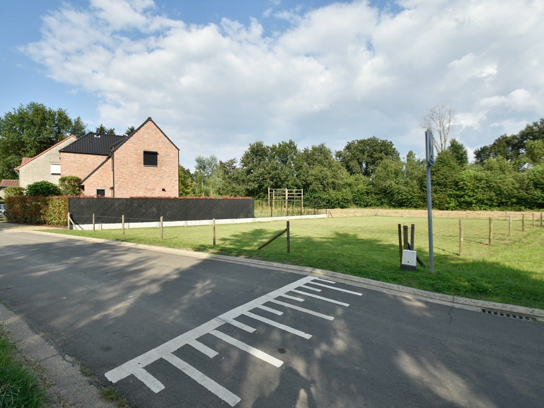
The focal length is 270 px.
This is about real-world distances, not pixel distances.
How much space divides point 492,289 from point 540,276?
2.21 meters

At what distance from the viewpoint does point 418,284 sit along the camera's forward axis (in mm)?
5705

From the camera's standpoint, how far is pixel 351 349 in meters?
3.35

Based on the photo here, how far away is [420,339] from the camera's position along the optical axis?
3.58 m

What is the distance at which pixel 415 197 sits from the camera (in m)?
38.5

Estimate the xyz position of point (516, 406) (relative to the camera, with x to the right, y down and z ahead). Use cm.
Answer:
(223, 185, 238)

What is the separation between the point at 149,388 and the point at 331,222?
75.5 ft

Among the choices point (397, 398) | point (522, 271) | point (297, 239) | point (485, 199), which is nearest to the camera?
point (397, 398)

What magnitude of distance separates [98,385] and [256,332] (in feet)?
6.02

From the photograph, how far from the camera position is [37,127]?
148ft

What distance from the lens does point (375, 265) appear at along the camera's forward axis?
7446 mm

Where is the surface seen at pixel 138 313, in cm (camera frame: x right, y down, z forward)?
(-218, 180, 450)

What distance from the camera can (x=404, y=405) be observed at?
7.98 feet

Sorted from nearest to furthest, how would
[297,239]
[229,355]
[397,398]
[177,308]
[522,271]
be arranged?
1. [397,398]
2. [229,355]
3. [177,308]
4. [522,271]
5. [297,239]

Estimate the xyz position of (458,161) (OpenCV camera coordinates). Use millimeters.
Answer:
(34301, -7735, 48480)

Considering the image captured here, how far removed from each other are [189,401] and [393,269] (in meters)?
5.92

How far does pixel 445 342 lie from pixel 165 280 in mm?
5574

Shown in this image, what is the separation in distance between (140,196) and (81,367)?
23.7 m

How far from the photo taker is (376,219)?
1163 inches

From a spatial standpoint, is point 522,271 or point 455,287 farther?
point 522,271

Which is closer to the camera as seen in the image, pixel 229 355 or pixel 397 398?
pixel 397 398

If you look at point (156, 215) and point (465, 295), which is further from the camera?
point (156, 215)

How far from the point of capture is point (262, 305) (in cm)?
475
